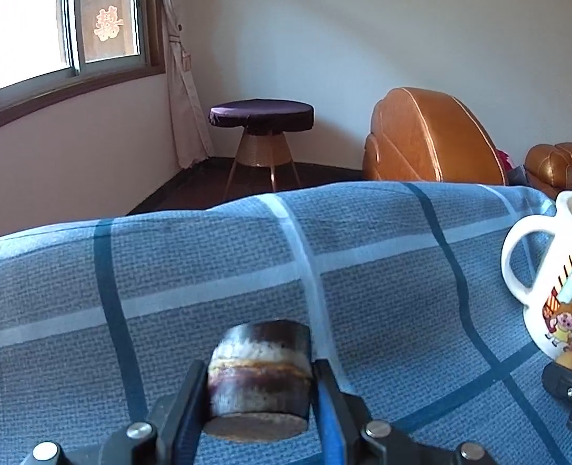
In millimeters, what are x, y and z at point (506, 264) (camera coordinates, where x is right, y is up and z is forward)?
(160, -15, 192)

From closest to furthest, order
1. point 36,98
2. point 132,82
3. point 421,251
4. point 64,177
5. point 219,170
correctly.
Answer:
point 421,251, point 36,98, point 64,177, point 132,82, point 219,170

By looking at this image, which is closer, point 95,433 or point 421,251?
point 95,433

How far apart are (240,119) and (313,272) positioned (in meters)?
1.667

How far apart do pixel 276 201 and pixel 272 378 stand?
0.122 meters

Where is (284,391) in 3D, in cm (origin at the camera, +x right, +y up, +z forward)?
(0.0, -4.8, 8.9)

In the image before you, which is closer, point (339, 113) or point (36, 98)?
point (36, 98)

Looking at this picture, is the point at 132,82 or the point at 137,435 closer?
the point at 137,435

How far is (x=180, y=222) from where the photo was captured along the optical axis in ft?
0.571

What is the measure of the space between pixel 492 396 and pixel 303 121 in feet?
5.789

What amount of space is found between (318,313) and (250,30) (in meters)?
2.279

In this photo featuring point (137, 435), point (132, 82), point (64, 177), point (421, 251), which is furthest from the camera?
point (132, 82)

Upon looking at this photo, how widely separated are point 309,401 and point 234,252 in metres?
0.093

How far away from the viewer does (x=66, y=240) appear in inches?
6.07

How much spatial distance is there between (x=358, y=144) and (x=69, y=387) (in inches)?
91.40

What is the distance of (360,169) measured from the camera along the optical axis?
7.618 feet

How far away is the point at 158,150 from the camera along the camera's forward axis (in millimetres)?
1894

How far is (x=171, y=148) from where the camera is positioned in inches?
80.20

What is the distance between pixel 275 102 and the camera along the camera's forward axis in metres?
1.913

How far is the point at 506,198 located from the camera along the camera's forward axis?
0.803 feet

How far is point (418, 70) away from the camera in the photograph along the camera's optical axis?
6.149 ft

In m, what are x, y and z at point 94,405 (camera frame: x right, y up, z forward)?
(-0.096, -0.084, 0.123)

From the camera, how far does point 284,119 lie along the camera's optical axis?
5.574 ft
